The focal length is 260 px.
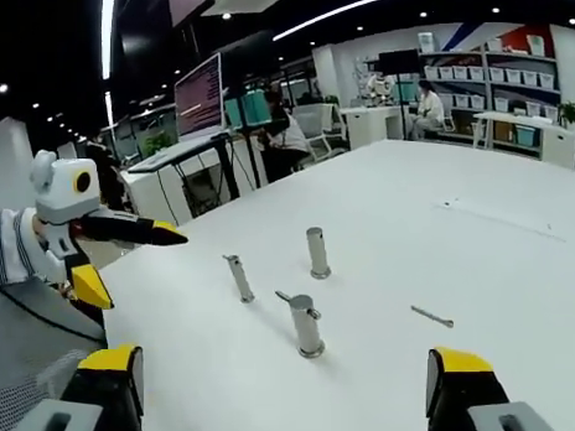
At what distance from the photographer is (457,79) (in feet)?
11.910

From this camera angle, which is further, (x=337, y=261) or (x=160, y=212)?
(x=160, y=212)

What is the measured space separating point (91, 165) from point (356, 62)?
631.5 centimetres

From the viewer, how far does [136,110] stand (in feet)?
14.782

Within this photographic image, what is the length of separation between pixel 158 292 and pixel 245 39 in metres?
1.926

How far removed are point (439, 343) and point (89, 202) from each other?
39.5 centimetres

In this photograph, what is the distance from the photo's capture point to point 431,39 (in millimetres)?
3663

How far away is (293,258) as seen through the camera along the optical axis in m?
0.384

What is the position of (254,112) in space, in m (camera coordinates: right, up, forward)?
(-0.232, 0.767, 1.821)

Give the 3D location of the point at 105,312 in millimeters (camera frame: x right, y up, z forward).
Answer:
(-294, -153, 329)

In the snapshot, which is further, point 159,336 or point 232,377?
point 159,336

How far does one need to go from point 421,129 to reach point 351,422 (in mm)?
4361

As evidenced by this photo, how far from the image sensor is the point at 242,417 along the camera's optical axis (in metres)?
0.168

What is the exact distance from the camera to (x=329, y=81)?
5.514 m

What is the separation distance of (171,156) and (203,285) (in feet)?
1.328

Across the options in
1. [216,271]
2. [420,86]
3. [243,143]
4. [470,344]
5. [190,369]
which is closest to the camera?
[470,344]

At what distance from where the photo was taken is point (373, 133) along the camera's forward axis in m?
3.229

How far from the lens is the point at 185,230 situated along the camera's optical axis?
569mm

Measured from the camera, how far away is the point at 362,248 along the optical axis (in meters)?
0.372

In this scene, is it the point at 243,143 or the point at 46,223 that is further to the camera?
the point at 243,143

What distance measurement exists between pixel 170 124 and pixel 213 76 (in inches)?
192.11

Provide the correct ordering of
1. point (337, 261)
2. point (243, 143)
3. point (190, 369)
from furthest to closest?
point (243, 143)
point (337, 261)
point (190, 369)

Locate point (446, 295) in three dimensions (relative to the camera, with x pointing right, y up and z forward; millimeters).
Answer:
(182, -86, 248)
